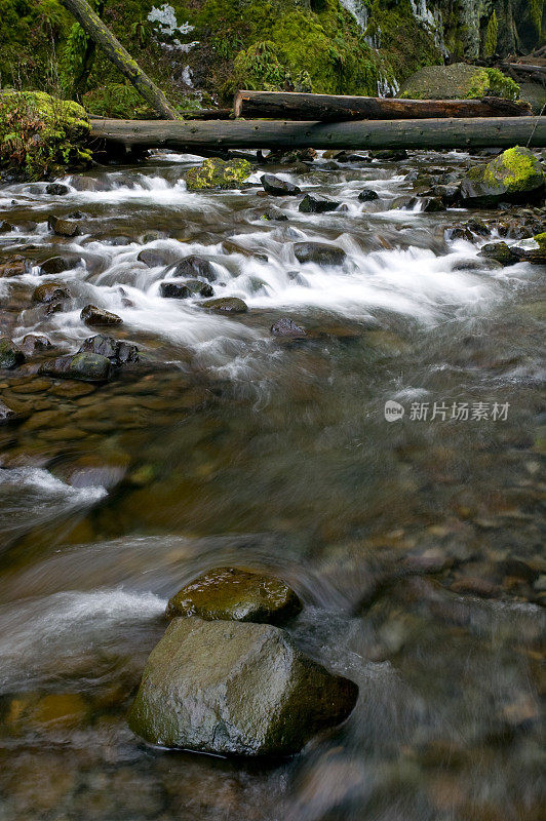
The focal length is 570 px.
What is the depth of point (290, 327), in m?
5.496
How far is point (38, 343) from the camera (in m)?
4.859
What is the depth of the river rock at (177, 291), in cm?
614.5
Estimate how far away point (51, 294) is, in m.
5.781
